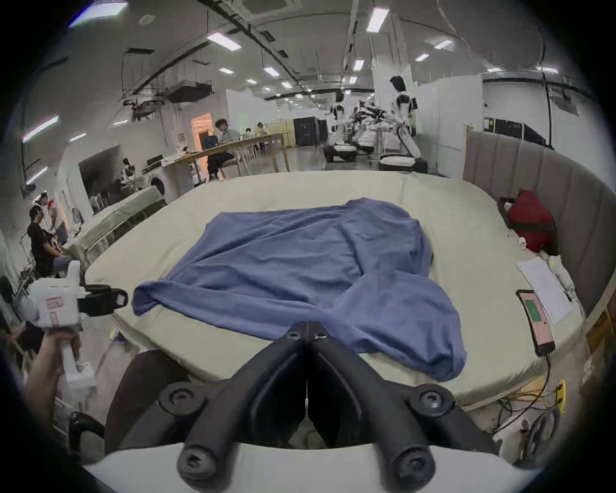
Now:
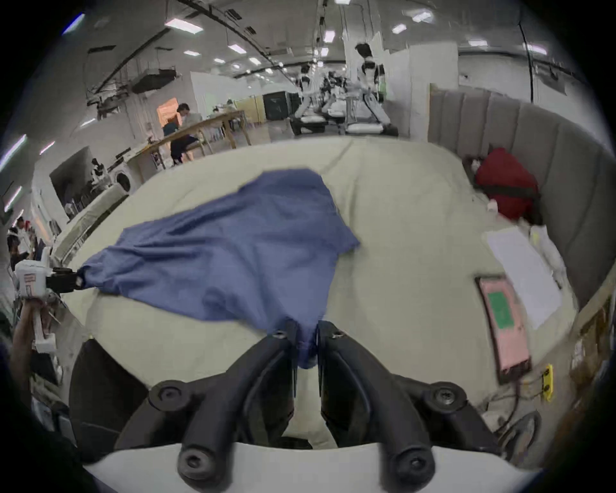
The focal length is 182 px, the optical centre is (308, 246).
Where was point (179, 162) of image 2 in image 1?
[215, 176]
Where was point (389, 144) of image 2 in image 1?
[436, 184]
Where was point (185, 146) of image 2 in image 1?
[221, 162]
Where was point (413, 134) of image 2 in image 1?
[441, 168]
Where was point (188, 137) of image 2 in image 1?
[226, 153]
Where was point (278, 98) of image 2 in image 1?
[308, 123]
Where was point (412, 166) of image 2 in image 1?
[460, 206]
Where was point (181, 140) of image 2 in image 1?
[218, 155]
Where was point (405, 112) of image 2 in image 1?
[433, 145]
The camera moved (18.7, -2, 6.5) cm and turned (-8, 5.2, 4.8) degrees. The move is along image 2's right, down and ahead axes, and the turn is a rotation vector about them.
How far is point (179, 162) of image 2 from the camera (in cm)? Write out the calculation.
Same point in image 1: (215, 176)
Lens distortion: too large to triangulate
Depth by eye ≈ 231.1 cm
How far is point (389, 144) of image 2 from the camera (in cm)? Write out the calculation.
Same point in image 1: (436, 184)
Lens distortion: too large to triangulate
Depth by eye ≈ 70.0 cm
